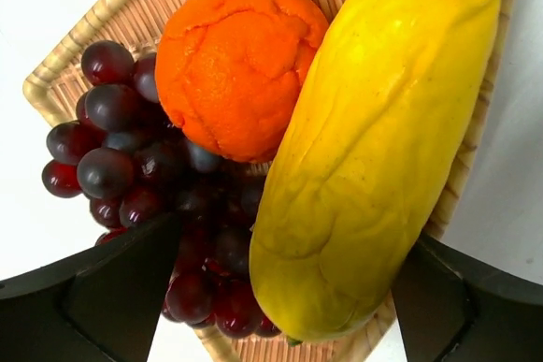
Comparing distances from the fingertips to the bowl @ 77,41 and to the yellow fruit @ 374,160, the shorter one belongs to the yellow fruit.
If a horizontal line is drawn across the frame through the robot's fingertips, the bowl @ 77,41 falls above it.
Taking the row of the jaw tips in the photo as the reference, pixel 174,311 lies below it.
